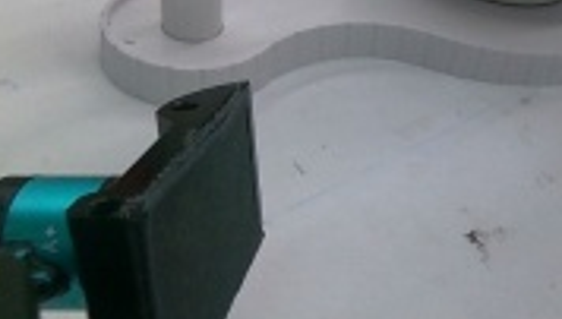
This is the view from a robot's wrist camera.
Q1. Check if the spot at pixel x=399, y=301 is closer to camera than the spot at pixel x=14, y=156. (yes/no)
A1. Yes

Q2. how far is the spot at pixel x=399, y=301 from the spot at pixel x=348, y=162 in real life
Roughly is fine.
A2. 5 centimeters

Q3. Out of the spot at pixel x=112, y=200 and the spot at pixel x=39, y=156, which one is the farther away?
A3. The spot at pixel x=39, y=156

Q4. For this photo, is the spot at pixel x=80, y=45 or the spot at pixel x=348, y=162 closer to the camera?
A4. The spot at pixel x=348, y=162

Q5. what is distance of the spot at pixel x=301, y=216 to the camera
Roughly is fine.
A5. 20 centimeters

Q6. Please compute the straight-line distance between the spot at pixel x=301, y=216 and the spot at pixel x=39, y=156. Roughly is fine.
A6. 8 centimeters

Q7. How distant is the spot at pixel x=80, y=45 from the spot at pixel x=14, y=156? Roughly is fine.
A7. 6 centimeters

